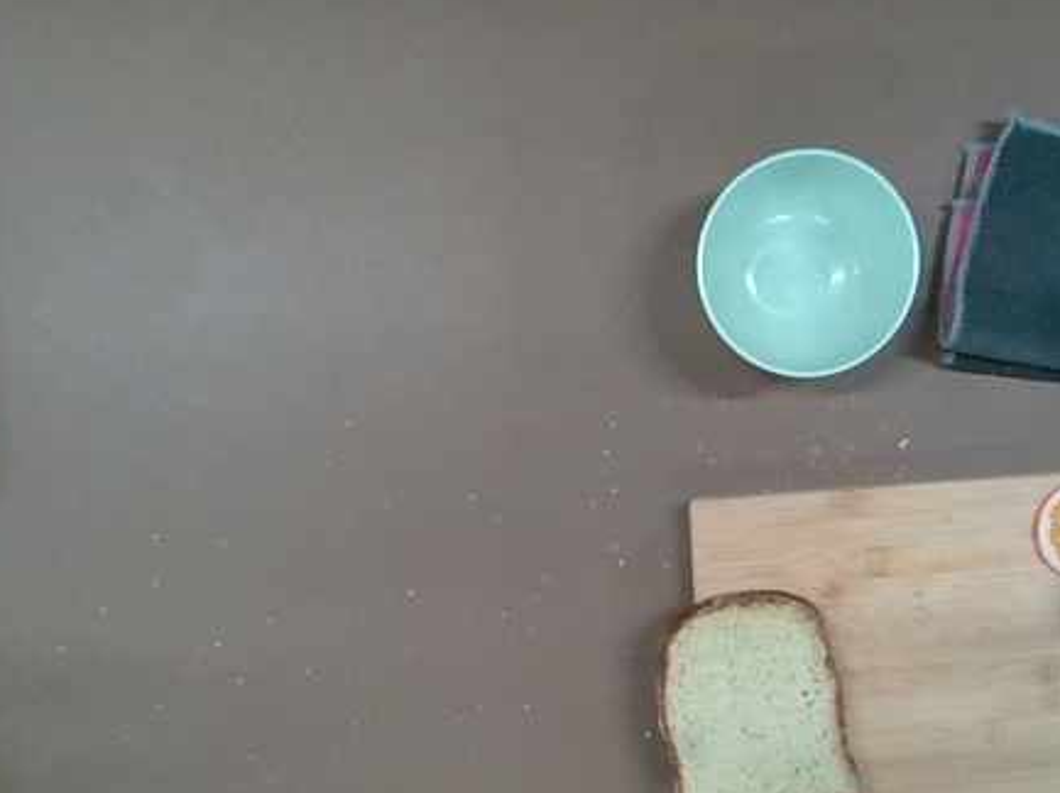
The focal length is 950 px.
> Suppose the image were accidentally flipped top-to-bottom. On which side of centre would the wooden cutting board @ [951, 625] then be, right or left?
right
> To find the blue bowl @ [809, 248] in a copy of this photo rotated 180 degrees, should you look on the right or left?
left
